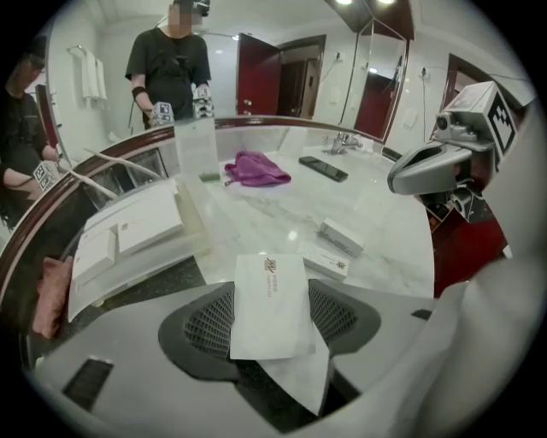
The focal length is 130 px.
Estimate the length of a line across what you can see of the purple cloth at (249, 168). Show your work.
Actual size ~ 14.4 cm
Edges: (225, 168), (279, 168)
Apparent size = 279 - 225 = 54 px
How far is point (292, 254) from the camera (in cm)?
12.2
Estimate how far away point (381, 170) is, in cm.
56.1
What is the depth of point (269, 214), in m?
0.230
